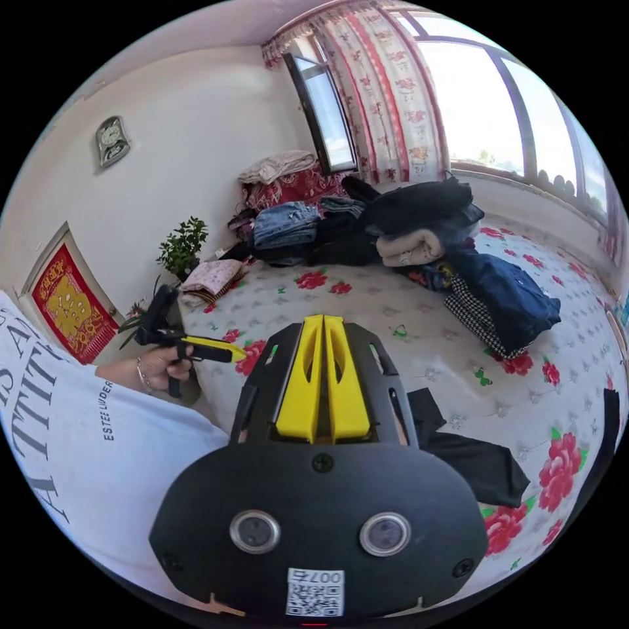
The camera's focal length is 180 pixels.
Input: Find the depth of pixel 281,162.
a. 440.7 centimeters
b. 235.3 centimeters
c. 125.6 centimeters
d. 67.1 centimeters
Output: c. 125.6 centimeters
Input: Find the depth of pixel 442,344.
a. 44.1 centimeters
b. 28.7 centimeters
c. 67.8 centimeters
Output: a. 44.1 centimeters
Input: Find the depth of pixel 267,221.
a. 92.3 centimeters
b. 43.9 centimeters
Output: a. 92.3 centimeters
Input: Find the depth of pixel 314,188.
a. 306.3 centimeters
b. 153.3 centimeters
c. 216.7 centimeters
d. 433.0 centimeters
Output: b. 153.3 centimeters
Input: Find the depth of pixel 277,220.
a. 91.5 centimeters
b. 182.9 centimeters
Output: a. 91.5 centimeters
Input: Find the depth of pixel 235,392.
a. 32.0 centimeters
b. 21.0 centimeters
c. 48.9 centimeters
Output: c. 48.9 centimeters
